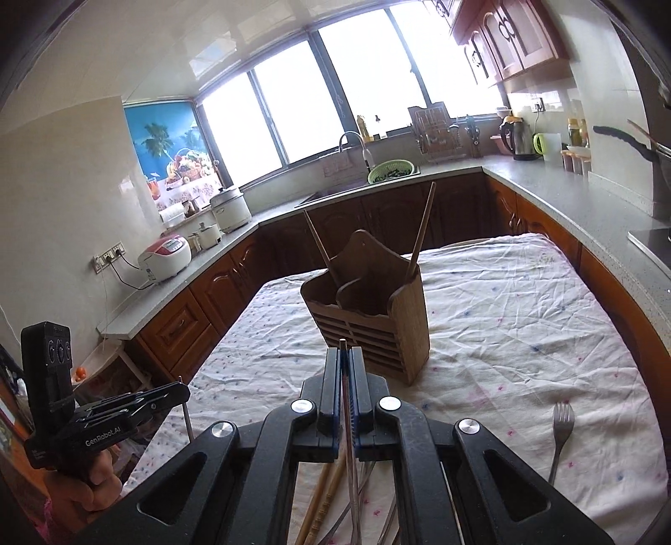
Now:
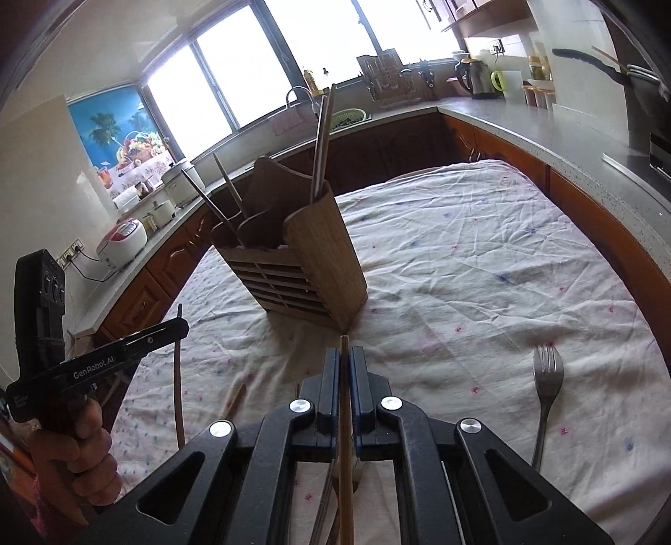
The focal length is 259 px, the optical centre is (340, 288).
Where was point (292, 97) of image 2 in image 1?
[344, 141]
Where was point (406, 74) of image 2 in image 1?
[454, 130]
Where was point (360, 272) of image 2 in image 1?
[427, 337]
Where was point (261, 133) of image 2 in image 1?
[311, 171]
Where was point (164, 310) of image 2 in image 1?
[201, 331]
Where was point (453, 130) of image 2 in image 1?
[496, 192]
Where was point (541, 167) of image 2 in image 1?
[574, 242]
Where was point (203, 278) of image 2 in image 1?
[262, 315]
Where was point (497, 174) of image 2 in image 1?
[537, 250]
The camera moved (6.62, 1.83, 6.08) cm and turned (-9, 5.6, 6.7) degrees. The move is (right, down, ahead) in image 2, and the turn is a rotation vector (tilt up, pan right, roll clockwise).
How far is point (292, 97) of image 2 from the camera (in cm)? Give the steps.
In image 1: (344, 141)
Lens distortion: too large to triangulate
Depth by eye: about 156.8 cm
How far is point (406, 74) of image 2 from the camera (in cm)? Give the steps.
In image 1: (454, 130)
Lens distortion: too large to triangulate
Depth by eye: about 113.2 cm
